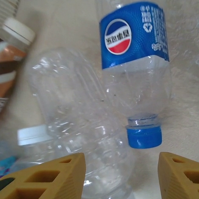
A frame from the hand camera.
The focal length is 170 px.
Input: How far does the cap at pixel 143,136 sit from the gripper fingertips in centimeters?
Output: Roughly 4.6 centimeters.
